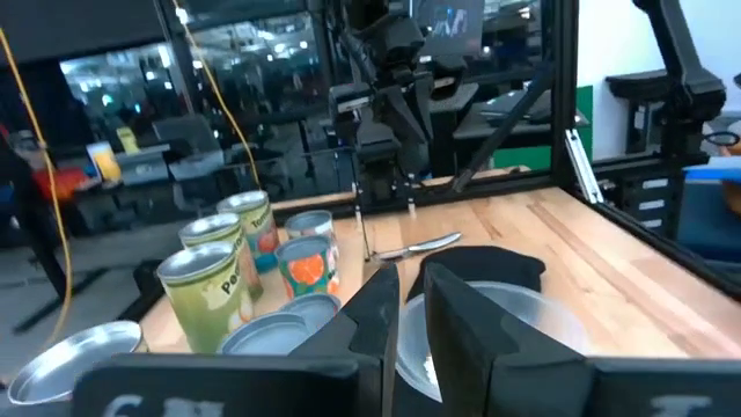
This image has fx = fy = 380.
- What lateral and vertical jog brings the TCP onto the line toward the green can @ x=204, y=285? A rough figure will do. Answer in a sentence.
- Move the gripper 0.16 m left and 0.11 m down.
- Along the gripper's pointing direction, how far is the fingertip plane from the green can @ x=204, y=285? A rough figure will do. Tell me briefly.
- 0.18 m ahead.
